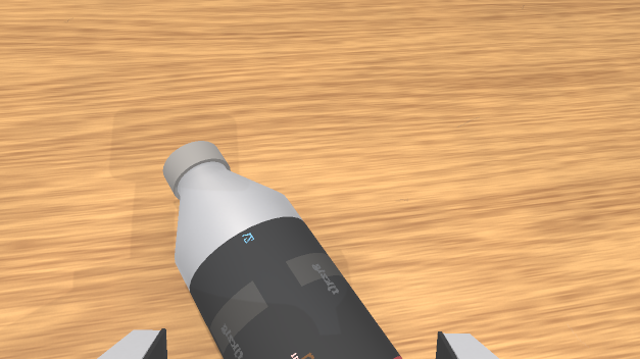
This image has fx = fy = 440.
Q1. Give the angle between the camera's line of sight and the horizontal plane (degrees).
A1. Approximately 52°

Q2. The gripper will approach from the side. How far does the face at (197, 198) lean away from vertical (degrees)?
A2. Approximately 52°

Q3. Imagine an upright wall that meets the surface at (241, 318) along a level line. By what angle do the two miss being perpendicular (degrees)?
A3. Approximately 41°

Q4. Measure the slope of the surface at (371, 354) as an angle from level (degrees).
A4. Approximately 26°

